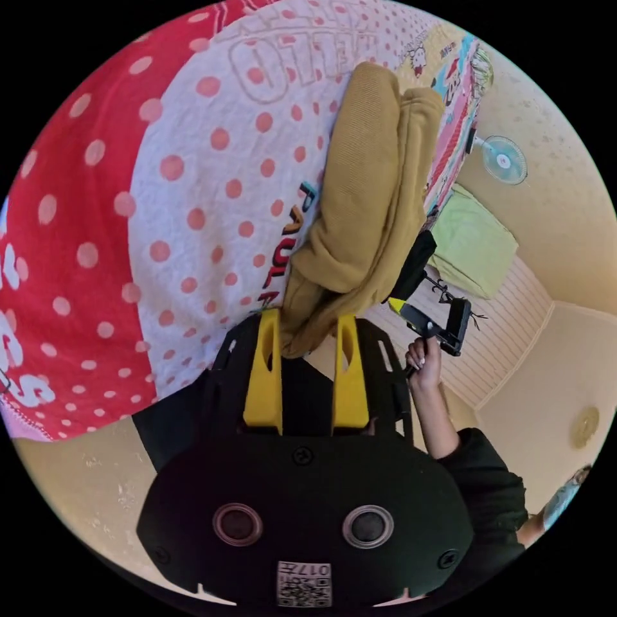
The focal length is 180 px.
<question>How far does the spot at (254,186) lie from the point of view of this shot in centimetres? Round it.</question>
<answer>about 7 centimetres</answer>
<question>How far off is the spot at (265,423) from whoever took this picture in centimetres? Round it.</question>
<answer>about 6 centimetres</answer>
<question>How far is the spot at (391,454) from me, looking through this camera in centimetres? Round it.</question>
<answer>about 4 centimetres</answer>
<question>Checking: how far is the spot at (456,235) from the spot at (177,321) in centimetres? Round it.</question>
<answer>about 234 centimetres</answer>
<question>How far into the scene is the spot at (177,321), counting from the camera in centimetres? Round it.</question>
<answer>about 8 centimetres</answer>
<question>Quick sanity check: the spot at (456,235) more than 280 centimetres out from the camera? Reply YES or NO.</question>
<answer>NO</answer>
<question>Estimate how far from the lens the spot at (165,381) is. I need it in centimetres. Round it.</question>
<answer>about 9 centimetres</answer>
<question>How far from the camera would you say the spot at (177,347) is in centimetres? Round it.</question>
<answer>about 9 centimetres</answer>
